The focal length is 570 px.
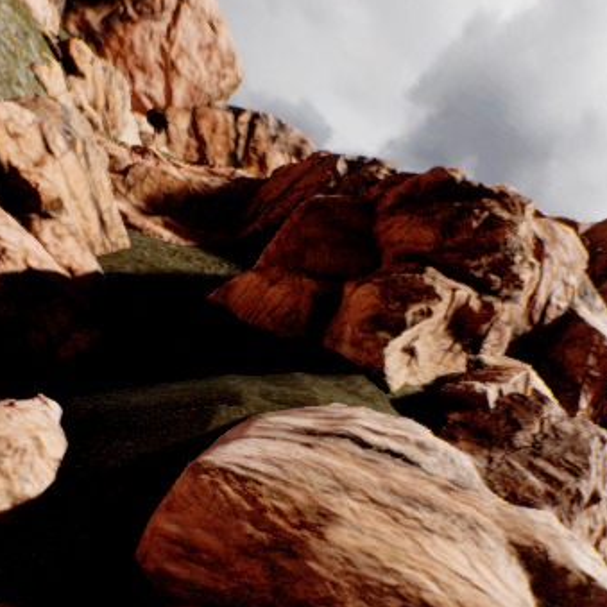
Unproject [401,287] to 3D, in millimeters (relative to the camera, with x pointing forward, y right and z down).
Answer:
(17602, 2748, -351)

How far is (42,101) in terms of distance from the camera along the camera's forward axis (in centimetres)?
2975

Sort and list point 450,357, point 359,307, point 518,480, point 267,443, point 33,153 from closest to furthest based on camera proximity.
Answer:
point 267,443, point 518,480, point 359,307, point 450,357, point 33,153

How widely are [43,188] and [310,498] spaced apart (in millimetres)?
24102

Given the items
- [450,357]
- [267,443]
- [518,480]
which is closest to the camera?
[267,443]

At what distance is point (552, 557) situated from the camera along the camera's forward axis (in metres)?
7.41

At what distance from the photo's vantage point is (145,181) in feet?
141

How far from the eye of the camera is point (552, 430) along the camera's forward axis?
1436 centimetres

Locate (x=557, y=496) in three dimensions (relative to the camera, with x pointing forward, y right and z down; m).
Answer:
(12.12, 5.08, 4.01)

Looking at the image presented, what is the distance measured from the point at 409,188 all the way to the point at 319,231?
12.5 ft

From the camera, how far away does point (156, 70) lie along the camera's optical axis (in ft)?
224

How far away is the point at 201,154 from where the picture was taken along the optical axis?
7003 cm

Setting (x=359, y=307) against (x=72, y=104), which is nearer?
(x=359, y=307)

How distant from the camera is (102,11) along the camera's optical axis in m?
63.1

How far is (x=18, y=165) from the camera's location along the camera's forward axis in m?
25.5

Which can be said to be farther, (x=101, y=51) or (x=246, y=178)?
(x=101, y=51)

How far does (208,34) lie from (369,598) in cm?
7468

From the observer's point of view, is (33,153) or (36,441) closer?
(36,441)

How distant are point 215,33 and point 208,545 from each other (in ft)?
244

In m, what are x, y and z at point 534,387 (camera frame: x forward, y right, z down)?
(19.44, 7.23, 2.84)

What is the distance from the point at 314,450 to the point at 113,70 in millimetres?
57783

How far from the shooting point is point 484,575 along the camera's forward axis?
6615 mm

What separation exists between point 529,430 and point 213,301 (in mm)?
14558
